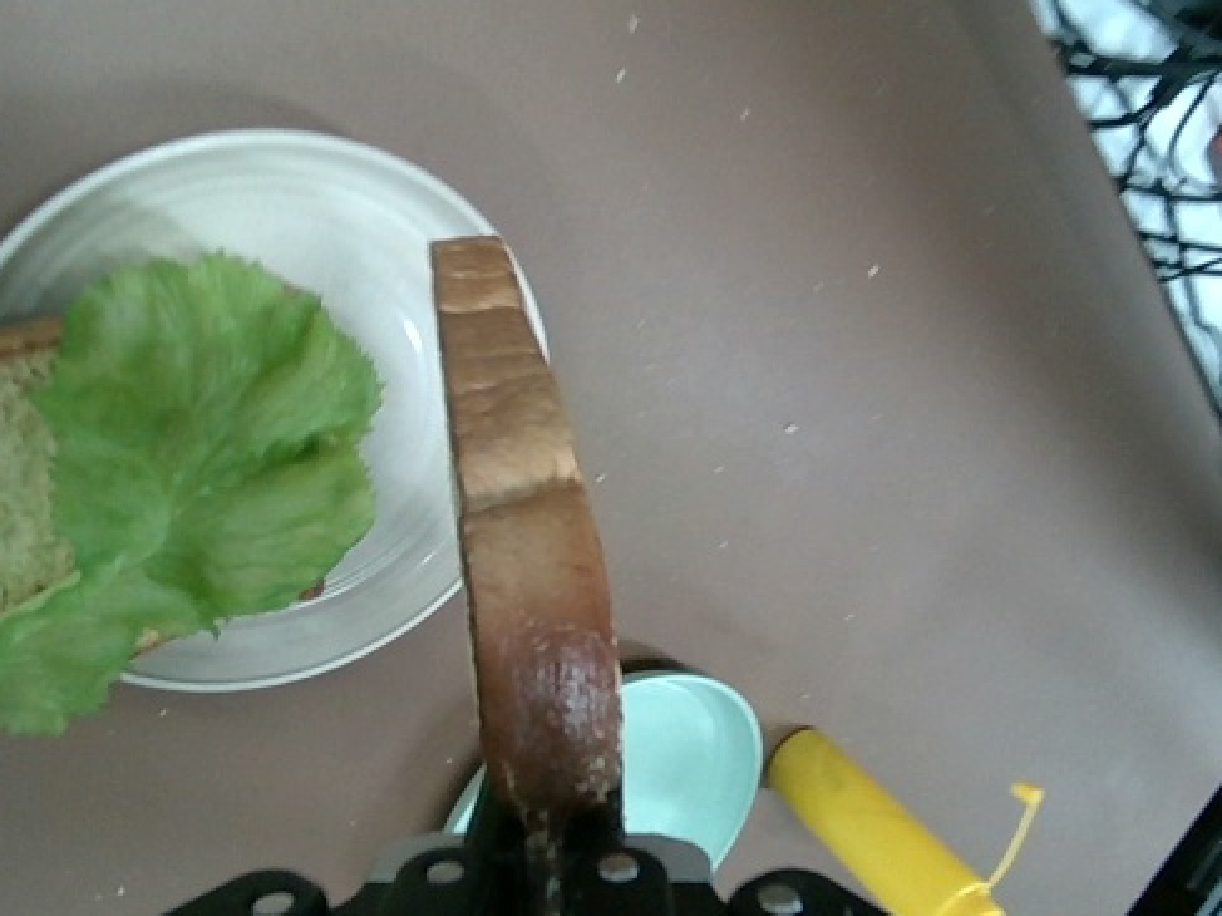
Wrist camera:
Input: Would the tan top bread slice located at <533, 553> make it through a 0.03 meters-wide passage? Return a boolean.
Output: True
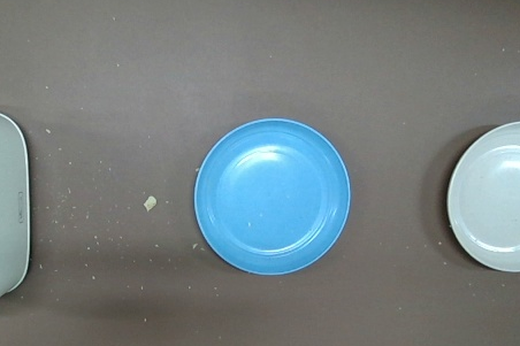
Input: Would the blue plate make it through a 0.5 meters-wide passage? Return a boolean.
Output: True
